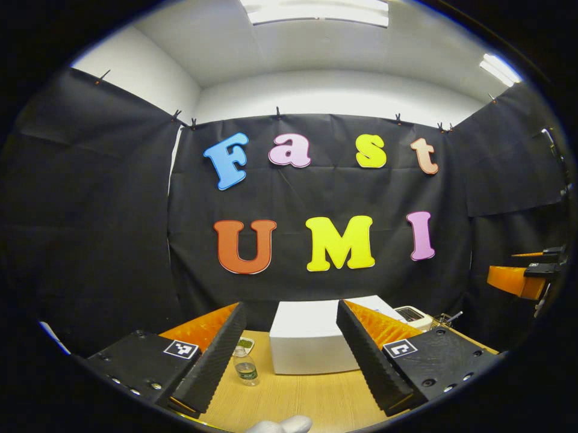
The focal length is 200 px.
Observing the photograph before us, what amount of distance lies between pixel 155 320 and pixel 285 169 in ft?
3.556

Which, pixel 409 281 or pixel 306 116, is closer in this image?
pixel 409 281

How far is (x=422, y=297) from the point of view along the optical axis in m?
0.777

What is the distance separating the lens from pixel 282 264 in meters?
0.850

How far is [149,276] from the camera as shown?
675 millimetres

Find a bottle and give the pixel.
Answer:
(245,368)

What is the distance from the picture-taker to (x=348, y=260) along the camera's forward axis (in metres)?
0.848

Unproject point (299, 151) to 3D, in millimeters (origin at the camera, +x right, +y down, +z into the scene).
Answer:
(53, -385, 945)

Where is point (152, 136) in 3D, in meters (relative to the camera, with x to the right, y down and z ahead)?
(-0.693, -0.460, 0.712)

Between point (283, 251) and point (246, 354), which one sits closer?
point (246, 354)

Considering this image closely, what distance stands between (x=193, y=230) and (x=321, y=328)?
74.3cm

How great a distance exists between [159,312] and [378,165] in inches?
55.79

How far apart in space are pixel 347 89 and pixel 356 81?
204 millimetres

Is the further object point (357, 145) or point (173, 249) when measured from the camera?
point (357, 145)

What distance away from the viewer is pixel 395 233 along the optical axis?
2.790ft

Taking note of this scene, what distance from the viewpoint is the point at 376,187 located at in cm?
90.3

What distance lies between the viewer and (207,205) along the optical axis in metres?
0.888

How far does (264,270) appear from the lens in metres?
0.845
